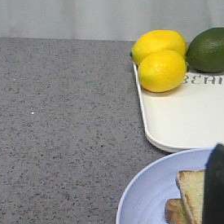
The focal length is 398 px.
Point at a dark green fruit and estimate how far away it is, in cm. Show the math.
Pixel: (216, 49)
Edge pixels: (215, 28), (215, 72)
Span in pixels = 72 − 28 = 44 px
Actual span ≈ 6.7 cm
Depth = focal length × actual span ÷ span in pixels = 398 × 6.7 ÷ 44 = 60.6 cm
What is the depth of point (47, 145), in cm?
44.9
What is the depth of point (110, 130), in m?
0.480
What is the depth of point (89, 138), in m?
0.462
